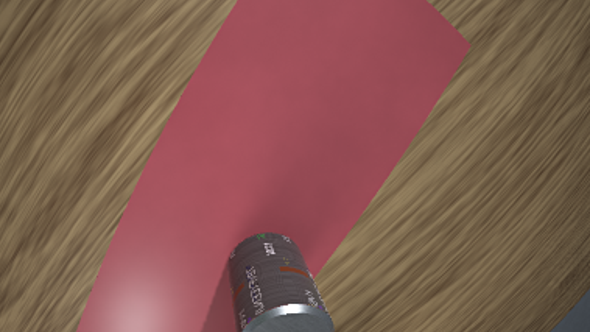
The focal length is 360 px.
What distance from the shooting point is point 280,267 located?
27.5 cm

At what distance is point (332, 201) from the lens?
336mm

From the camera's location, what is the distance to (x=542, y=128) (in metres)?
0.377

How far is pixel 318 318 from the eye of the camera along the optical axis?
0.781 feet

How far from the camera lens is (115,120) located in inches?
10.45

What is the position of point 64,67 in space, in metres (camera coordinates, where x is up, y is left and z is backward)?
(0.084, 0.181, -0.240)

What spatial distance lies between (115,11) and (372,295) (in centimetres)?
38.6

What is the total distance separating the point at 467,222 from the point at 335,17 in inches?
10.83

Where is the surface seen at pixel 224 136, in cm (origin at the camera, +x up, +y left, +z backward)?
(2.5, 5.7, -29.2)

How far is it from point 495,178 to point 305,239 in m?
0.238

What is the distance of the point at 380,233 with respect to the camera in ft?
1.195

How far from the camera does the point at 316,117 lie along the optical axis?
1.003 feet

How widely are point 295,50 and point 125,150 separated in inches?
6.35

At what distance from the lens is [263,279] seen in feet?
0.858
